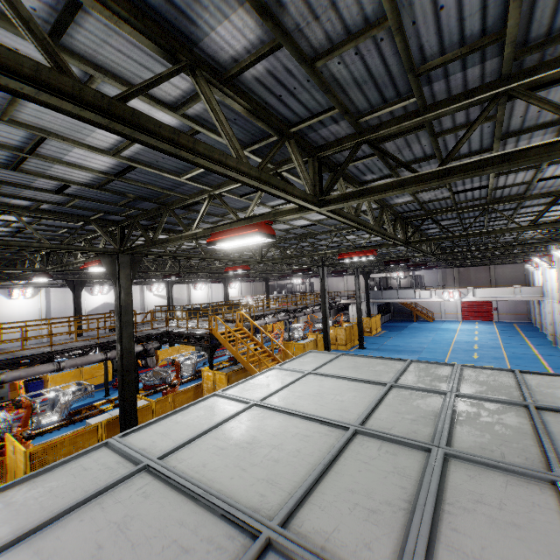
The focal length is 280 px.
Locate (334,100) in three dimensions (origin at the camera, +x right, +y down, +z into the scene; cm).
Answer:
(75, -246, 382)

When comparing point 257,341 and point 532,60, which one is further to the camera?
point 257,341

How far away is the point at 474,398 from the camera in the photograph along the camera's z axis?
480 centimetres

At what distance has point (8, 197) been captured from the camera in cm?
670

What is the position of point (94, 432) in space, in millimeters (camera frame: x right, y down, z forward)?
(-6386, 5244, 9617)

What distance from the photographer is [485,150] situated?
571cm

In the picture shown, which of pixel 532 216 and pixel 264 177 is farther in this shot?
pixel 532 216

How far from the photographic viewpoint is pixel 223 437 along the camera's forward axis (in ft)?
13.3

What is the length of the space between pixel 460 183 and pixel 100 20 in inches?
331

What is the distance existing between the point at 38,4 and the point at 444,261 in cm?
2673

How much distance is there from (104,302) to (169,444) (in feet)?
130

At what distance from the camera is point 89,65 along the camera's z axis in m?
3.06

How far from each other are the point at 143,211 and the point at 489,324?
44.7 m

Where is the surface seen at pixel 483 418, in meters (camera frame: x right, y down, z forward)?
(3.01, 2.05, 4.15)

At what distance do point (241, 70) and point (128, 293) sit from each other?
843 cm

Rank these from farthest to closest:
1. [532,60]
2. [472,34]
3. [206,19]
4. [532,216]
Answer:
1. [532,216]
2. [532,60]
3. [472,34]
4. [206,19]

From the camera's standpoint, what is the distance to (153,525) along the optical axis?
101 inches

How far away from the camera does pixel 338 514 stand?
257 cm

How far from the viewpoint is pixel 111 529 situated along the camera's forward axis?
8.34ft

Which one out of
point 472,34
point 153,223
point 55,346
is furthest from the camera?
point 55,346

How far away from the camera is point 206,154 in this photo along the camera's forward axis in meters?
3.08

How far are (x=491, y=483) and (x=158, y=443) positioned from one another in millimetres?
4037
